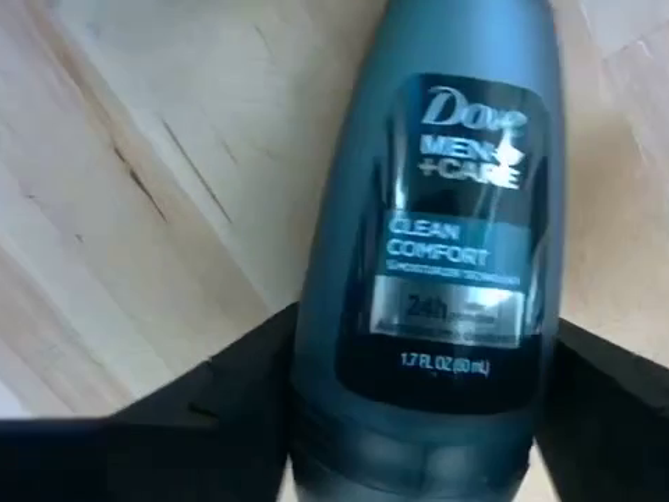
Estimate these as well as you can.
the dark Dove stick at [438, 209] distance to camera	7 centimeters
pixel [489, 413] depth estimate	7 centimeters
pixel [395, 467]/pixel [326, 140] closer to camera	Pixel [395, 467]
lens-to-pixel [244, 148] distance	9 centimeters
